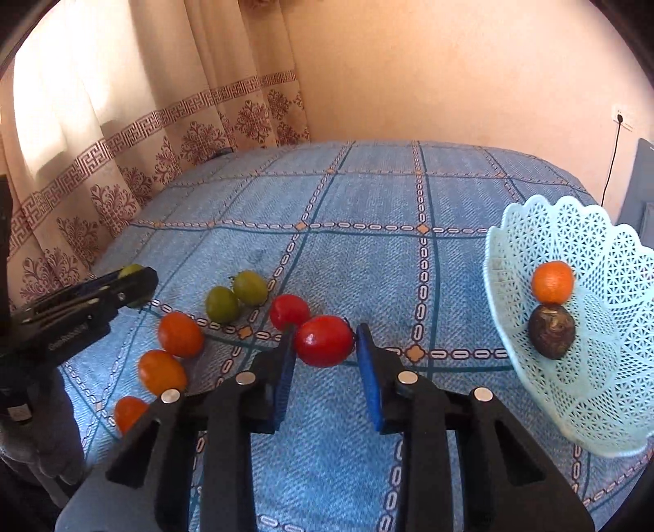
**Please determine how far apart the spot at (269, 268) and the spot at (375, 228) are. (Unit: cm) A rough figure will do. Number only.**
11

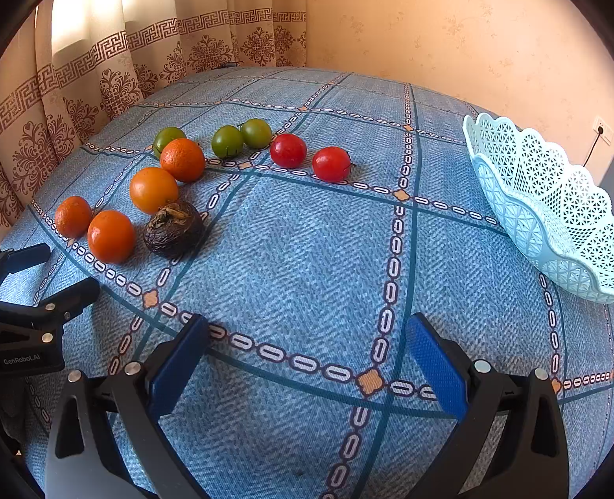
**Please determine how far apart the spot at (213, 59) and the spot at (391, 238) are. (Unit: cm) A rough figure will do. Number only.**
71

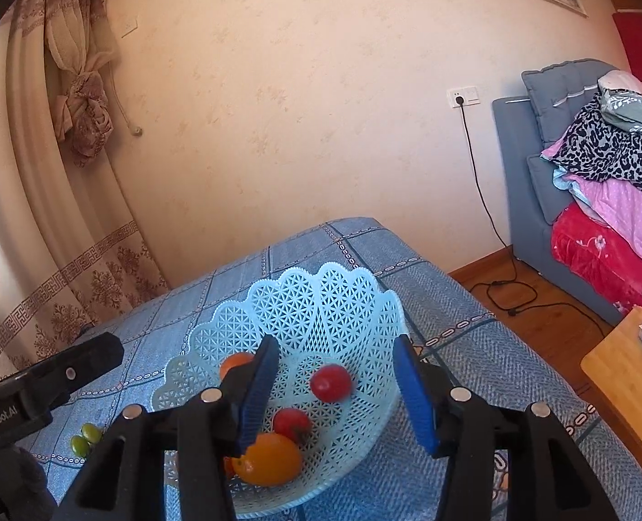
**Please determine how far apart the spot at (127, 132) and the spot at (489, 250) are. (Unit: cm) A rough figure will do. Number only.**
186

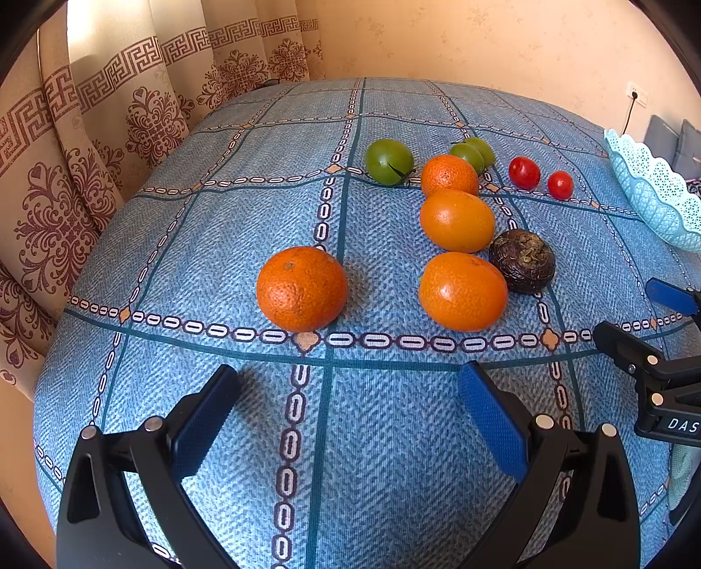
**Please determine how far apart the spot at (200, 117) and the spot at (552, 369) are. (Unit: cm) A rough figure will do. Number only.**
57

